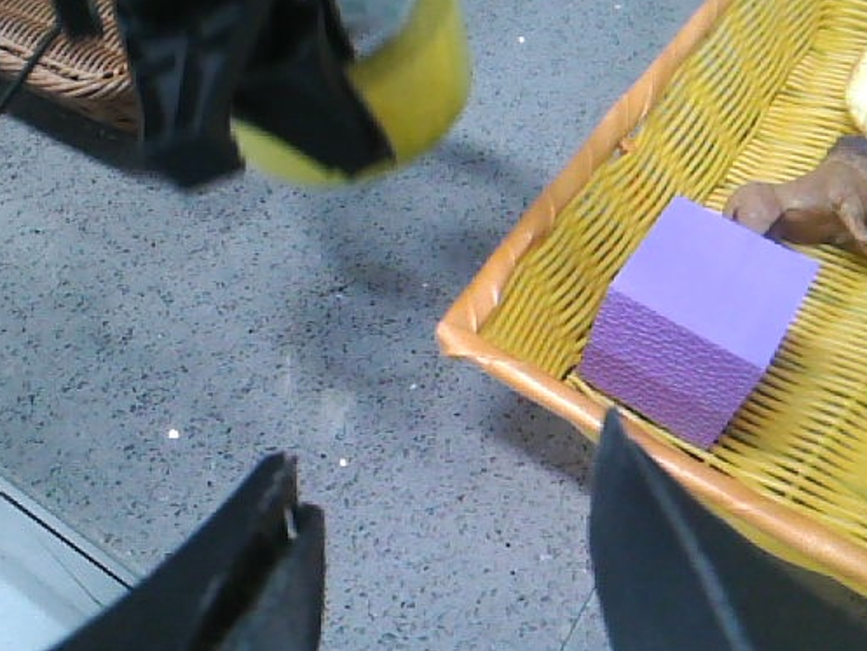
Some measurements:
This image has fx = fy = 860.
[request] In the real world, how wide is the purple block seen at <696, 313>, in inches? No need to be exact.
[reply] approximately 2in
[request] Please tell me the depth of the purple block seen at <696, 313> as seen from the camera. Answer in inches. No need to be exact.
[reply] approximately 12in
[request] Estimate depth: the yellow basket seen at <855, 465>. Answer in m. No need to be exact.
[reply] approximately 0.34m
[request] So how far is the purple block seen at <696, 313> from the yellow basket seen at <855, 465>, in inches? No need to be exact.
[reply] approximately 4in
